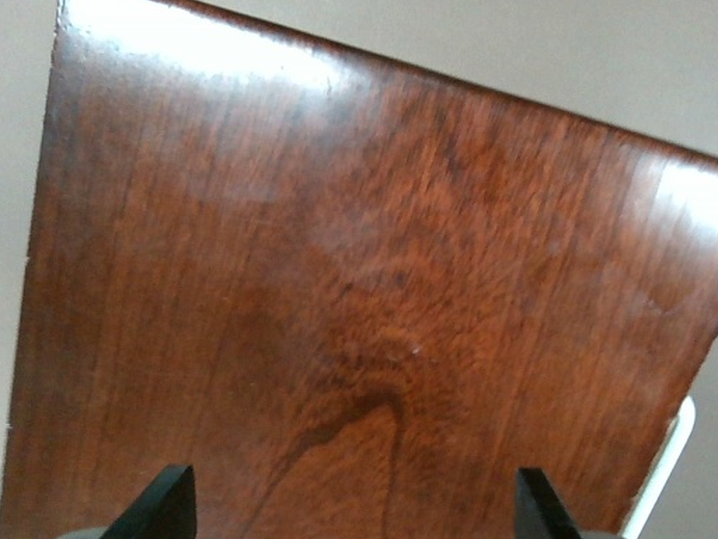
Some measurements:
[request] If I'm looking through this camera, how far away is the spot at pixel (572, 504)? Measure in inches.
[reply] 7.8 in.
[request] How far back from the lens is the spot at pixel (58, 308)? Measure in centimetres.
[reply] 22.9 cm.
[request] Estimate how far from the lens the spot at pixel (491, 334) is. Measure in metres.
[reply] 0.193 m.
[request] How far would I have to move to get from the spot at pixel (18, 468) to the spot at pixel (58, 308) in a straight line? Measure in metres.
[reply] 0.083 m.
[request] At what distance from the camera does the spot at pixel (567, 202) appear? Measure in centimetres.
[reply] 18.0 cm.
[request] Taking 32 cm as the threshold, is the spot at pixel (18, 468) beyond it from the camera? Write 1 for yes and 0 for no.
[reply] 0
